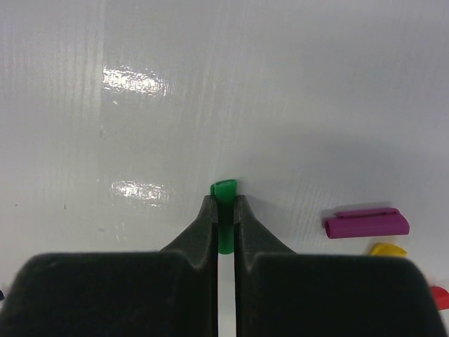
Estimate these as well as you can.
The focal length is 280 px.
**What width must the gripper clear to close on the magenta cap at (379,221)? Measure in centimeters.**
Looks like 1.4 centimeters.

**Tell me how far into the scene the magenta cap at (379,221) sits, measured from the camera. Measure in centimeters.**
That's 14.2 centimeters.

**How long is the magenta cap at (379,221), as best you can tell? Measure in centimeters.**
It's about 4.1 centimeters long.

